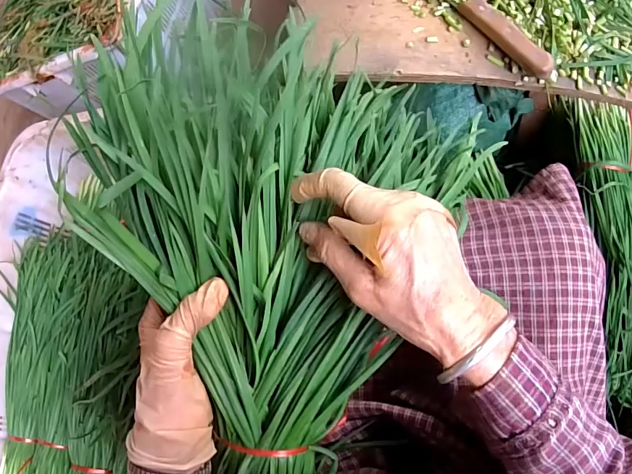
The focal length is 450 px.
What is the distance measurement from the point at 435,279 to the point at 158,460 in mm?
219

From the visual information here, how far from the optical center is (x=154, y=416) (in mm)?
271

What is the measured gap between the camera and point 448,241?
261 mm

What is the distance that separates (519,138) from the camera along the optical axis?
0.665 m

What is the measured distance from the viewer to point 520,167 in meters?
0.664

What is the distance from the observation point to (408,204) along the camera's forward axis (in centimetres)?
25.3

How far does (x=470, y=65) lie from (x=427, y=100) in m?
0.138

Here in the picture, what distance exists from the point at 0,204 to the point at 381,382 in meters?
0.666

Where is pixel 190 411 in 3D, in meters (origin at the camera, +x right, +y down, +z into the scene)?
(-0.087, 0.123, 0.288)

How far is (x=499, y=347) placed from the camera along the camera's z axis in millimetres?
241

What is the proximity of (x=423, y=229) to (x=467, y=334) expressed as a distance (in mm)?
64

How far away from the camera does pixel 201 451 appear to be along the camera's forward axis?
289 millimetres

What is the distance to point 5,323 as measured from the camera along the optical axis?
0.614 metres

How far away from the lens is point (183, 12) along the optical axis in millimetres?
848

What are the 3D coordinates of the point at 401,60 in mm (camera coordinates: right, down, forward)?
(92, -185, 437)

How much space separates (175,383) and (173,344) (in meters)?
0.028

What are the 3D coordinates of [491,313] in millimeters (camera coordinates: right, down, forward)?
(106, 43, 252)
